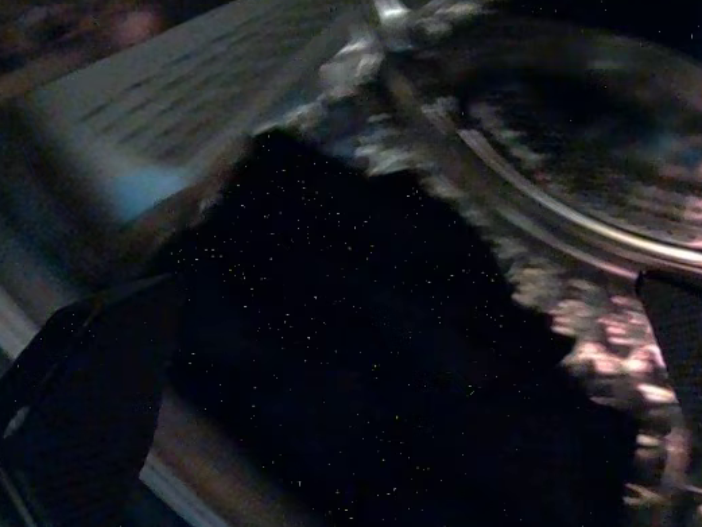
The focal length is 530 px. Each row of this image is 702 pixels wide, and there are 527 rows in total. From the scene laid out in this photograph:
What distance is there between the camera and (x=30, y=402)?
0.06 m

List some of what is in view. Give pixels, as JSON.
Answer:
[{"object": "dark mass", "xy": [383, 376]}]

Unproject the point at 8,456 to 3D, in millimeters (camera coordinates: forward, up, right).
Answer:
(59, -21, -37)

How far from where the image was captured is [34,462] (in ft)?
0.20

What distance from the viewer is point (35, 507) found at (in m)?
0.06

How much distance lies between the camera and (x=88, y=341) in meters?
0.08

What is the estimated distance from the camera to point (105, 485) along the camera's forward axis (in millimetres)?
77

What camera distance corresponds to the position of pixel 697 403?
8.5cm

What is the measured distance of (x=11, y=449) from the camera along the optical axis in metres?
0.06

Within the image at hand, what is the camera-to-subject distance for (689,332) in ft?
0.29

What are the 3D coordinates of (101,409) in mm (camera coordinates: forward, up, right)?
(77, -21, -36)
